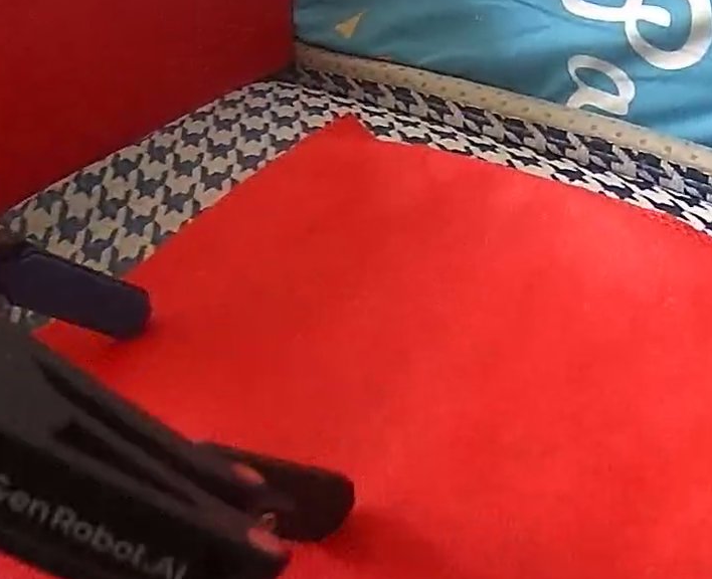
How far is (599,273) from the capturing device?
231mm

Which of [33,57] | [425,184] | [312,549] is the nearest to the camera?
[312,549]

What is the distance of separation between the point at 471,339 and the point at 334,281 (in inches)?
2.06

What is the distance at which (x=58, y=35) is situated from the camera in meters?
0.325

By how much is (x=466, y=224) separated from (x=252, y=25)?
0.250 m

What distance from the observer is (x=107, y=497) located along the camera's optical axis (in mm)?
101

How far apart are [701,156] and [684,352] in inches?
6.07

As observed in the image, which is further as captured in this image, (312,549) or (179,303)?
(179,303)

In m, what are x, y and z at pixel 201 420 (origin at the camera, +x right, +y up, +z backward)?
(-0.044, -0.036, -0.209)

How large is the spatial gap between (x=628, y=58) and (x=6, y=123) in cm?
29.9

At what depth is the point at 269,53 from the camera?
0.461m

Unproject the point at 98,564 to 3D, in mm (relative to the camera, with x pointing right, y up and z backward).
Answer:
(-39, -39, -102)

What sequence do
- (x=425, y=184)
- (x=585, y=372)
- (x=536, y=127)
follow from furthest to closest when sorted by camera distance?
(x=536, y=127) > (x=425, y=184) > (x=585, y=372)

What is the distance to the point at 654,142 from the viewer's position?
33.2 centimetres

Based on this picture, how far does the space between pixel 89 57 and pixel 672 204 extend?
283 millimetres

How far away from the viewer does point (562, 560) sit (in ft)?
0.524

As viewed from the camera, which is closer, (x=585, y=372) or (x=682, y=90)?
(x=585, y=372)

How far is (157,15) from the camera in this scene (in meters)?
0.374

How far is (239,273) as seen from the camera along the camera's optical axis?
0.850ft

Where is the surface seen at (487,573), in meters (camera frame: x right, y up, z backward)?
(0.030, -0.064, -0.160)

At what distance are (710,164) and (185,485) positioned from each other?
287 mm

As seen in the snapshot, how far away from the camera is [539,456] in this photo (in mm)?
184
